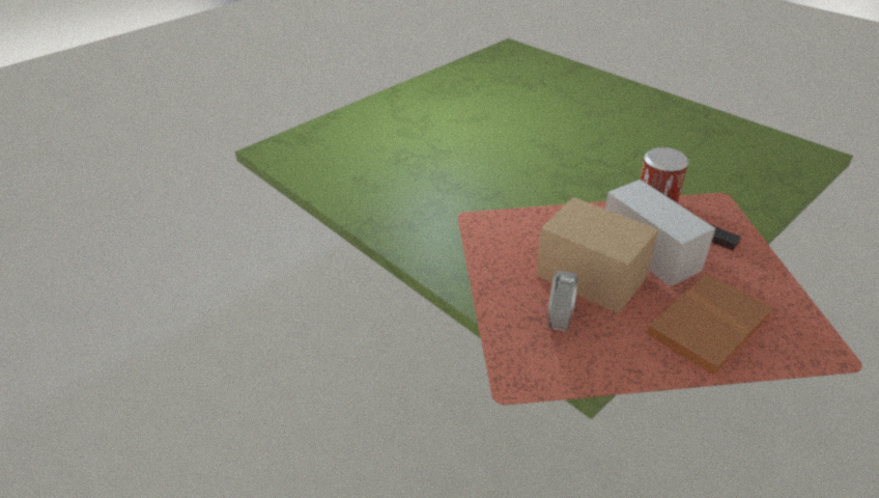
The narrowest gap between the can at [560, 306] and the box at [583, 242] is 22mm.
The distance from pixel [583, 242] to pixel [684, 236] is 162mm.
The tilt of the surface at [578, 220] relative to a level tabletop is 0°.
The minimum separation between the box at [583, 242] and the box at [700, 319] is 54mm.
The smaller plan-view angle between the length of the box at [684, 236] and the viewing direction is 29°.
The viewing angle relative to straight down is 51°.
